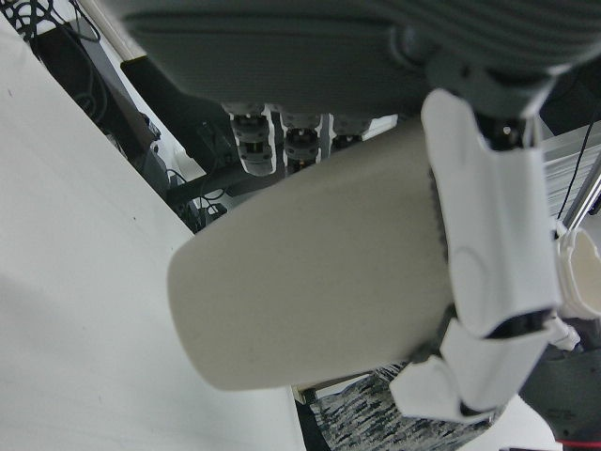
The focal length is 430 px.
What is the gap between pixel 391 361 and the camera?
113 mm

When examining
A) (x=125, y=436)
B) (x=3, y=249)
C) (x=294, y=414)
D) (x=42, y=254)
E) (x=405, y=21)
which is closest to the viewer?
(x=405, y=21)

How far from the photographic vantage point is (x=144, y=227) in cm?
64.0

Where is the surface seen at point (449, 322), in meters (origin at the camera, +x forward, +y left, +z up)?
(0.097, -0.033, -0.022)

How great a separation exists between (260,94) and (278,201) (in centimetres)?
3.3

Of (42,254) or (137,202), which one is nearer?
(42,254)

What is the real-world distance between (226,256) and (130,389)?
1.387ft

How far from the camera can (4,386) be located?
317 mm

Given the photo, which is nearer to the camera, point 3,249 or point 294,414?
point 3,249

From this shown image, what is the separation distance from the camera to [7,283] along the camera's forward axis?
0.353 m

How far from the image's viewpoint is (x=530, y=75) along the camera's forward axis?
6.5cm

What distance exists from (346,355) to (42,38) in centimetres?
75.3

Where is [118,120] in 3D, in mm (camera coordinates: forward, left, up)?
(726, 306, 172)

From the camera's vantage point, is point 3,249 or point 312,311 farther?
point 3,249

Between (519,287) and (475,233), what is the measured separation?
0.011 metres

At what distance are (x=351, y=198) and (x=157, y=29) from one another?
2.19 inches

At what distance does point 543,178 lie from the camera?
73 mm

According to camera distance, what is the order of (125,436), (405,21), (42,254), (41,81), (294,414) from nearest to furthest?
(405,21)
(42,254)
(125,436)
(41,81)
(294,414)

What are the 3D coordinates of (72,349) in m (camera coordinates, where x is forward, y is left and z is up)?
(0.403, 0.213, -0.117)

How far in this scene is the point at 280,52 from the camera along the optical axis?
3.09 inches

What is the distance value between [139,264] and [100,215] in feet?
0.298

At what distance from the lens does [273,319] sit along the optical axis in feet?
0.384

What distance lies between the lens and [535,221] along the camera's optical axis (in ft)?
0.238
